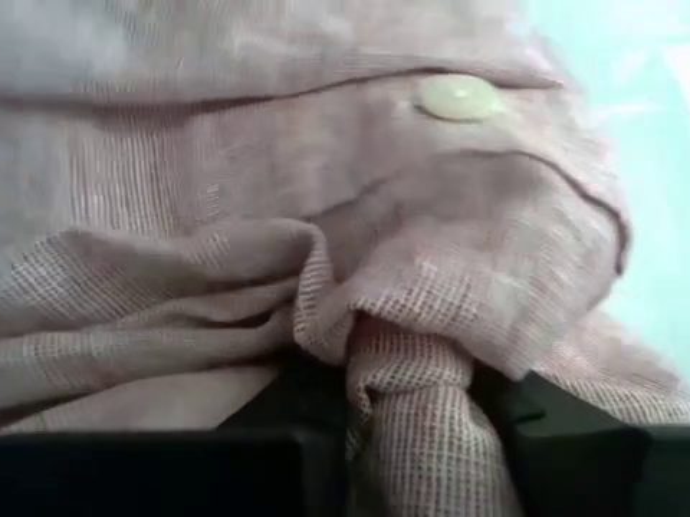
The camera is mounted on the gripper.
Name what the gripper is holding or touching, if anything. A bunched fold of pinkish fabric.
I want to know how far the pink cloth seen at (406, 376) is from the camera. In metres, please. 0.068 meters.
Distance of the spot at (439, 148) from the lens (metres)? 0.090 meters.
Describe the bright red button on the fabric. The button is pale cream or yellowish, not red.
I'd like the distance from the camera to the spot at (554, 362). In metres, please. 0.087 meters.
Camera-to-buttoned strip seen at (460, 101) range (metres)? 0.096 meters.
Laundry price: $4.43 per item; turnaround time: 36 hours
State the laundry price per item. The laundry price is $4.43 per item.
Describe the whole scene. A pale pinkish woven fabric with a light button fills most of the view, lying in folds. Dark gripper jaws at the bottom pinch a bunched part of it. A pale aqua surface shows at the right.
